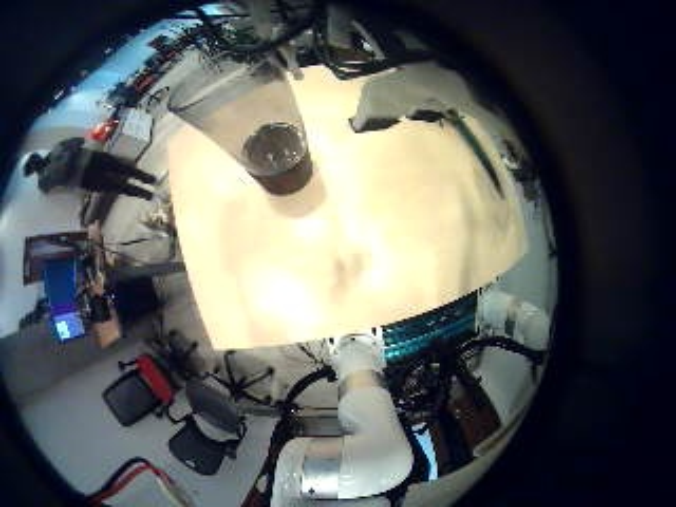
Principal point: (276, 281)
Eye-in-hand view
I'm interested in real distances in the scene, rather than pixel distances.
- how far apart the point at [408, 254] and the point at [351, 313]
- It's about 6.7 inches.
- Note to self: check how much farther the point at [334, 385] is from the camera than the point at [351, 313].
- 31.4 inches behind.
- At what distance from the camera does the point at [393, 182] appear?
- Estimated at 9.3 inches.
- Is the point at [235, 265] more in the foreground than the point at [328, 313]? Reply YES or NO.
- NO.
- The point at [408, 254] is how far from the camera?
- Approximately 9.9 inches.
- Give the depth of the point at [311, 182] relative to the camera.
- 11.4 inches.
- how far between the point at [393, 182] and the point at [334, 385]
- Looks like 54.8 inches.
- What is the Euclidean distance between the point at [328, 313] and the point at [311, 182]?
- That's roughly 10.9 inches.
